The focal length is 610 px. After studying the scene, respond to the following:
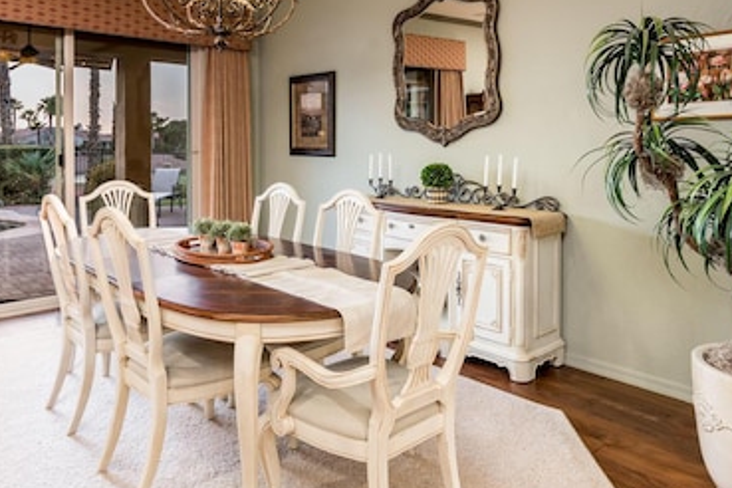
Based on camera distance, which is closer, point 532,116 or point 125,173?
point 532,116

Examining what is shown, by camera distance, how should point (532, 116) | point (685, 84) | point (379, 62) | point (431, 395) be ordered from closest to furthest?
1. point (431, 395)
2. point (685, 84)
3. point (532, 116)
4. point (379, 62)

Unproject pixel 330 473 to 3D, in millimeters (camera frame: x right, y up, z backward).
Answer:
(-142, -876, -2415)

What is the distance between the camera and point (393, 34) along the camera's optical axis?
4.32m

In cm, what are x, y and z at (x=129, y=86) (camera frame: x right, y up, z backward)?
(-194, 130, -486)

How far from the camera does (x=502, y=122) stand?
3733mm

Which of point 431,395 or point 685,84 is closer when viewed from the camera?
point 431,395

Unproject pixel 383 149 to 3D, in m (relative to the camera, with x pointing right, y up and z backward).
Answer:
(0.13, 0.70, -4.51)

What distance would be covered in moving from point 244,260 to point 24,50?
118 inches

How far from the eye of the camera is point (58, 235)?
245 centimetres

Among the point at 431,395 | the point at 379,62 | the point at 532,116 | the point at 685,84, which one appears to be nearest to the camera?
the point at 431,395

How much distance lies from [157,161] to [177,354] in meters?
3.17

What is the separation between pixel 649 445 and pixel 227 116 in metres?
3.99

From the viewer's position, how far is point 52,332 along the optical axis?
13.1 ft

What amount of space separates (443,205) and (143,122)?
272cm

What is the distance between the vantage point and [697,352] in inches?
92.0

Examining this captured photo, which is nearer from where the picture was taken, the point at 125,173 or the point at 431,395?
the point at 431,395

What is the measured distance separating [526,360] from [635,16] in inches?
72.9

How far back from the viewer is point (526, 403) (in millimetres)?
3082

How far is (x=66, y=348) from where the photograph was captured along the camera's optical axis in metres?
2.79

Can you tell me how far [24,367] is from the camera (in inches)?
132

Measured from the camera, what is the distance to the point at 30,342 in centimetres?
379

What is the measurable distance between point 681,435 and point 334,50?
3.52m
